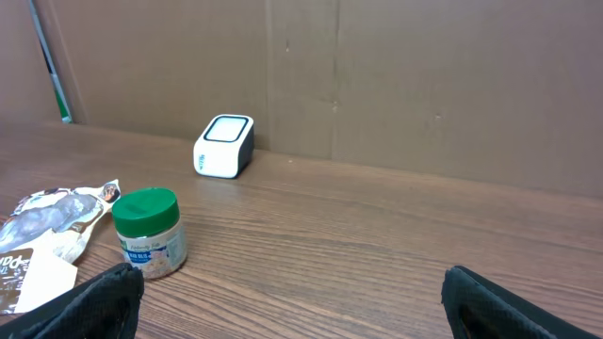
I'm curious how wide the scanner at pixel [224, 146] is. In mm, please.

117

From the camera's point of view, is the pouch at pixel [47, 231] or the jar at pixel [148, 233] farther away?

pouch

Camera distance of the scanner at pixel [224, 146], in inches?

21.9

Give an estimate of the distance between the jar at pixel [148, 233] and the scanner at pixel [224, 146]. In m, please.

0.268

